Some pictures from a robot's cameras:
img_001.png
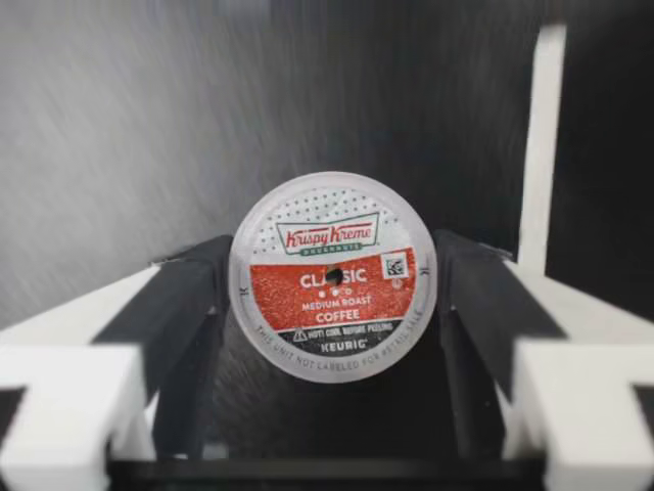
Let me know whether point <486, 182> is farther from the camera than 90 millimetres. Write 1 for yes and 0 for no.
1
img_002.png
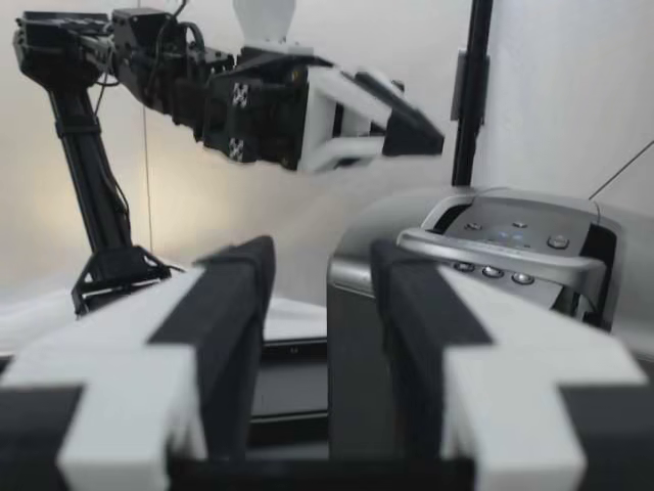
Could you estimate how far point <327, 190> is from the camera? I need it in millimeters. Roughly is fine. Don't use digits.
Nine hundred forty-one millimetres
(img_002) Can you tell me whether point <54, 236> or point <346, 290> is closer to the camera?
Point <346, 290>
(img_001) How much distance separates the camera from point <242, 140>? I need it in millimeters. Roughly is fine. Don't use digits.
One hundred ninety-nine millimetres
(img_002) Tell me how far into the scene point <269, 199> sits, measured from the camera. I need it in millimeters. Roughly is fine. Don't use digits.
Nine hundred fifty millimetres
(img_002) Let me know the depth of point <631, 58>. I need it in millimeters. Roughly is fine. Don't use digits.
Seven hundred forty-six millimetres
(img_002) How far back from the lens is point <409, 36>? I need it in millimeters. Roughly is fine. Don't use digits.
Eight hundred eighty-three millimetres
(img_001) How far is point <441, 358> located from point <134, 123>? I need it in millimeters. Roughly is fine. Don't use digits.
One hundred eighteen millimetres
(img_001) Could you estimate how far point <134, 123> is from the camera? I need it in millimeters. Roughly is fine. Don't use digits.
One hundred ninety-nine millimetres
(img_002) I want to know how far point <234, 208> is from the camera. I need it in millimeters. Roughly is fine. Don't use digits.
Nine hundred fifty-nine millimetres
